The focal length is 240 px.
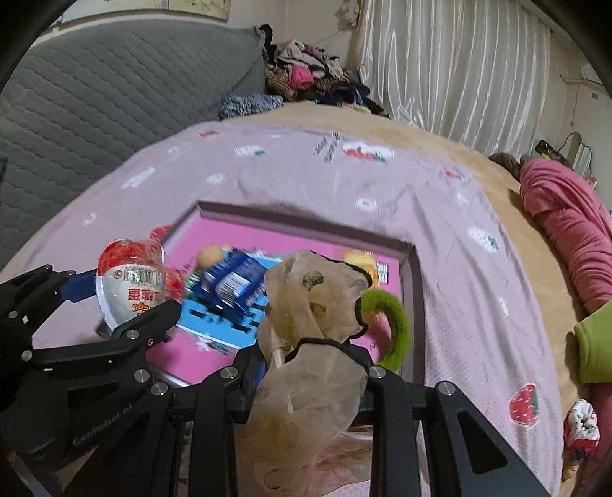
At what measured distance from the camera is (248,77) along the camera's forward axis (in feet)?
3.297

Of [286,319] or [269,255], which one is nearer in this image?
[286,319]

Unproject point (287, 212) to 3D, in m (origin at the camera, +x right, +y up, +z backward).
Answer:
(-0.022, 0.071, -0.298)

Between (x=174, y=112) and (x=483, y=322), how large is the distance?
1074 mm

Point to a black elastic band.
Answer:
(311, 341)

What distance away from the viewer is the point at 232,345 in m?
0.200

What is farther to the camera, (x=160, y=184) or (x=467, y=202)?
(x=467, y=202)

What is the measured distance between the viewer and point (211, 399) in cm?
6.3

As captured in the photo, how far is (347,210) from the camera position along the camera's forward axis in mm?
345

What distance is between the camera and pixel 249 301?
0.219m

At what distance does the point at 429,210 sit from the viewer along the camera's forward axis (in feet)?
1.204

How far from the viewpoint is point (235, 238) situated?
0.296 meters

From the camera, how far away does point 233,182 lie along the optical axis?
38.3 cm

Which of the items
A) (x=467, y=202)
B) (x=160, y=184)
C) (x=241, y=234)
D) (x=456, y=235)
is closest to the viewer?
(x=241, y=234)

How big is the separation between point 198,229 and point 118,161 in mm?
552

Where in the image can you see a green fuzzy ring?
(394, 325)

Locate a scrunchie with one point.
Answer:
(581, 428)

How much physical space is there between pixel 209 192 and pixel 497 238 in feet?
1.799

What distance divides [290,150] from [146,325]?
20.14 inches

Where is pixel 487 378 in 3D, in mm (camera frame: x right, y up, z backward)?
(199, -121, -174)
